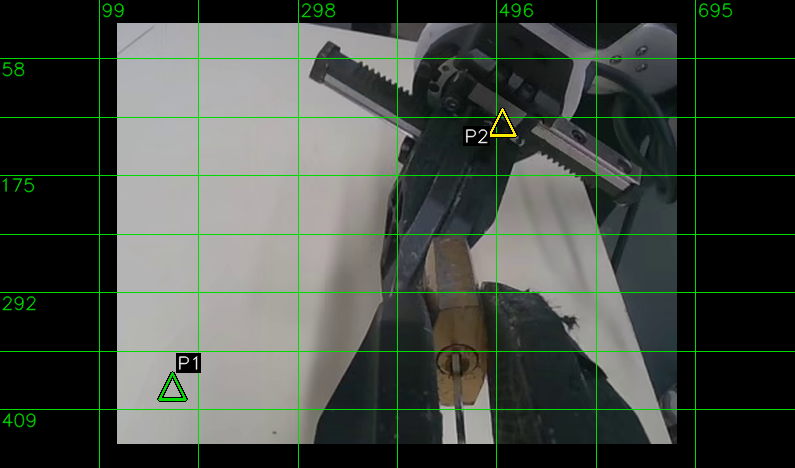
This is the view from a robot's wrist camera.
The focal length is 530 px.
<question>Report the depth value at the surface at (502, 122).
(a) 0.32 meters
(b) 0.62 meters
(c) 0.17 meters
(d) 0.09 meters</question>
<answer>c</answer>
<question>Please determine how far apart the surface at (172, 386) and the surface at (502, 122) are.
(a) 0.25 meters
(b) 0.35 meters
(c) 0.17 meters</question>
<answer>c</answer>
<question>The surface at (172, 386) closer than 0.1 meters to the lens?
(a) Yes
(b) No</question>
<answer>b</answer>
